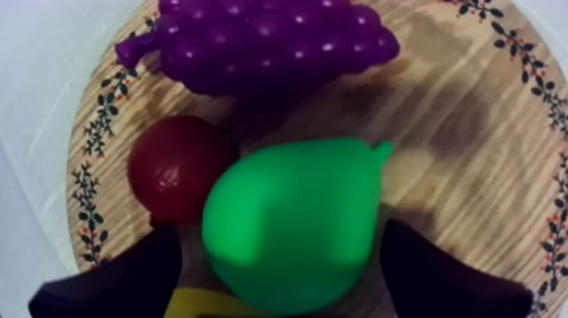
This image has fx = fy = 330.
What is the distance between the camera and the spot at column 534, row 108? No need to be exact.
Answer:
From where the picture was taken, the spot at column 534, row 108 is about 6 inches away.
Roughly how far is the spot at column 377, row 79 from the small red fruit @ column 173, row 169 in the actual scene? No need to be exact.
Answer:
The real-world distance between the spot at column 377, row 79 and the small red fruit @ column 173, row 169 is approximately 4 inches.
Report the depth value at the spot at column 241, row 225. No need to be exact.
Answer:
The spot at column 241, row 225 is at a depth of 4 inches.
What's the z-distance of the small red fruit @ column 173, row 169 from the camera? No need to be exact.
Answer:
The camera sees the small red fruit @ column 173, row 169 at a depth of 5 inches.
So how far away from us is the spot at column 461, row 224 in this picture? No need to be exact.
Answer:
From the lens, the spot at column 461, row 224 is about 6 inches away.
